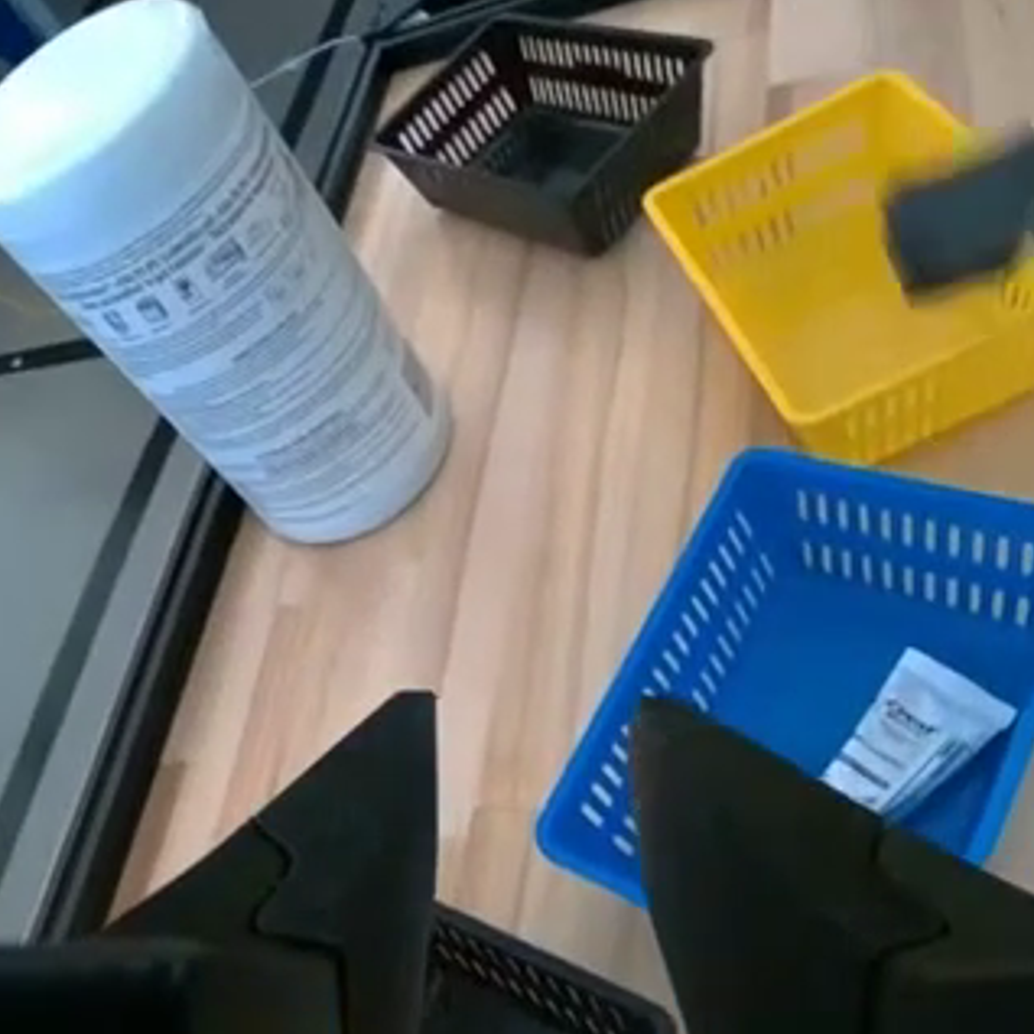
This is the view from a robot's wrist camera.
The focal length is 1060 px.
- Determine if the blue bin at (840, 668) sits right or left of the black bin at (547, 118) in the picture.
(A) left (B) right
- B
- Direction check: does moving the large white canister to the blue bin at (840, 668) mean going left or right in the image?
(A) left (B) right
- B
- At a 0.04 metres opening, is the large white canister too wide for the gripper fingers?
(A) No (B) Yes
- B
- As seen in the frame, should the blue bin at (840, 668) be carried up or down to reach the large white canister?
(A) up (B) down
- A
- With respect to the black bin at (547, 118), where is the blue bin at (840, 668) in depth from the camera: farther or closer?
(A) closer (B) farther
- A
